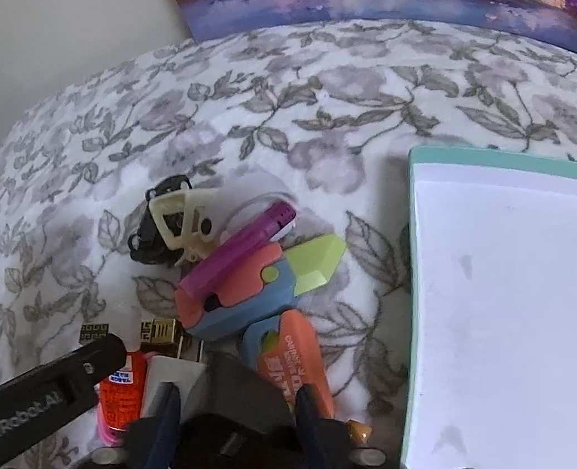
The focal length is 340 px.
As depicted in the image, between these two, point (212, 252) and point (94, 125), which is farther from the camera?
point (94, 125)

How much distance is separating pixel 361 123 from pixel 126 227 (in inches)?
8.19

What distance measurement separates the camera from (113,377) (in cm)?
15.7

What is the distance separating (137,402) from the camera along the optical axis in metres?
0.16

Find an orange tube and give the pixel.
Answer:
(300, 360)

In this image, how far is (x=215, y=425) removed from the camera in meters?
0.09

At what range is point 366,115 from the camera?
0.869 feet

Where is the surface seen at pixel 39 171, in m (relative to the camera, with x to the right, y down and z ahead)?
(-0.337, -0.106, 0.383)

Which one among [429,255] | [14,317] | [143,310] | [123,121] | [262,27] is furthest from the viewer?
[262,27]

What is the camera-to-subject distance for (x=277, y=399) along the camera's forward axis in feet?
0.40

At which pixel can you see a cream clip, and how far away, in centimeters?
(183,221), 18.9 centimeters

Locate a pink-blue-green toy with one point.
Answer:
(250,288)

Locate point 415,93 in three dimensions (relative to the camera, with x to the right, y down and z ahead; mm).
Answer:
(112, -125, 268)

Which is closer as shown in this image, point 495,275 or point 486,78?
point 495,275

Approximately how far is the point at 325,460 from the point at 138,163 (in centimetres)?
28.8

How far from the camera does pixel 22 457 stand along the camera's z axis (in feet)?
0.55

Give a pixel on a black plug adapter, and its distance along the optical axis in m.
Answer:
[233,433], 0.094 m

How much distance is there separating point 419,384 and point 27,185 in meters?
0.50

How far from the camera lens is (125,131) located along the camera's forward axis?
354 mm

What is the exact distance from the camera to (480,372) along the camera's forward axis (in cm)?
14.7

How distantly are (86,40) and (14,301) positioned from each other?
49.7 cm
